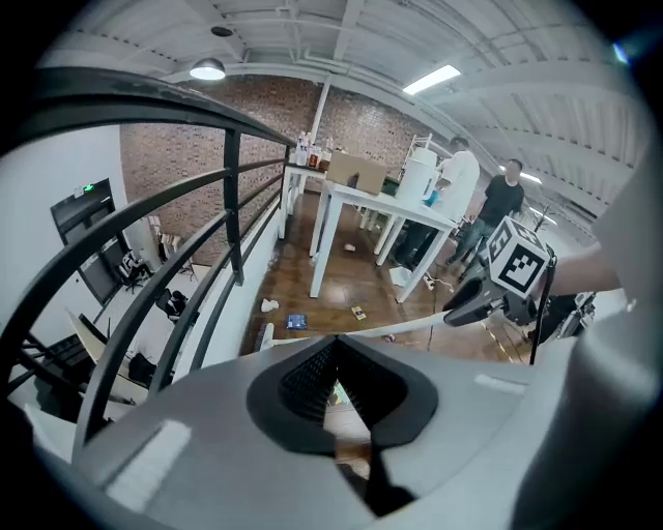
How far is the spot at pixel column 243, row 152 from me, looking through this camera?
Roughly 105.1 inches from the viewpoint.

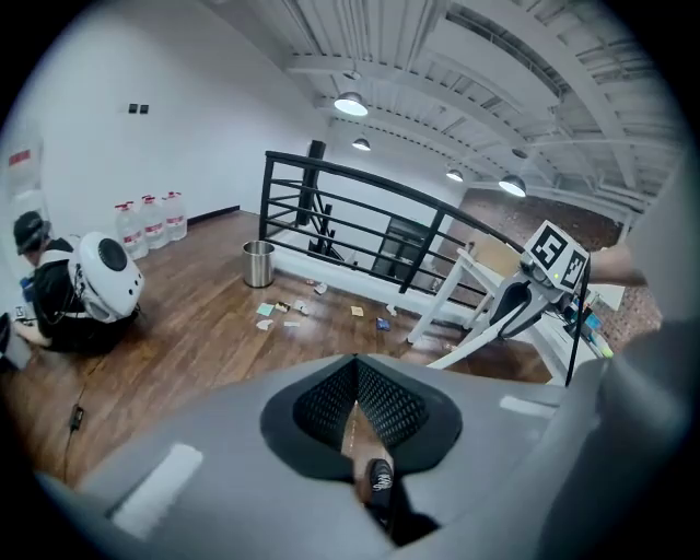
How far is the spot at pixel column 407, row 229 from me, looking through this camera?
Roughly 254.7 inches from the viewpoint.

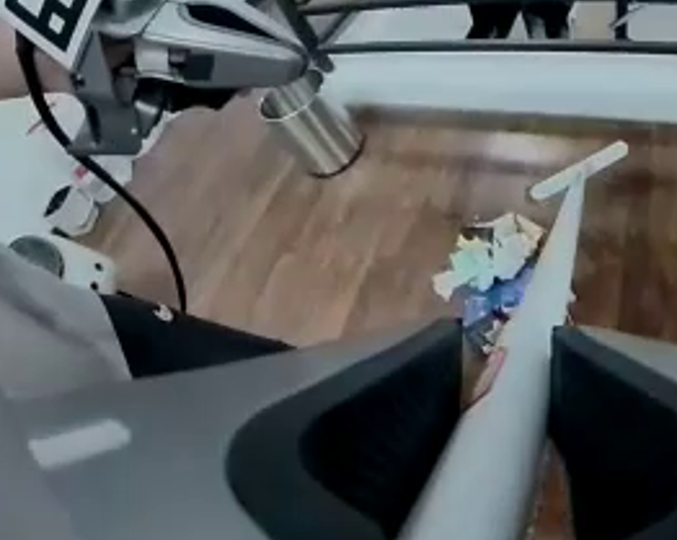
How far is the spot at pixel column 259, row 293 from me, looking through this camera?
Roughly 51.9 inches from the viewpoint.

